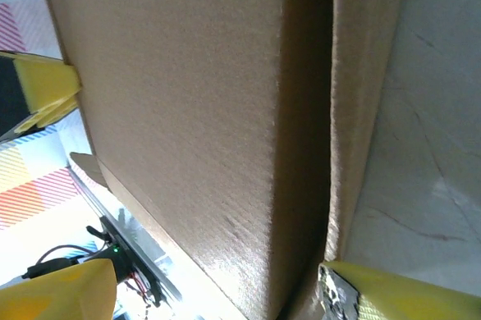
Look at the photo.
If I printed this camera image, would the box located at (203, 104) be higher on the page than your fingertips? Yes.
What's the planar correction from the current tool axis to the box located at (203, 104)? Move the gripper 7 millimeters to the left and 32 millimeters up.
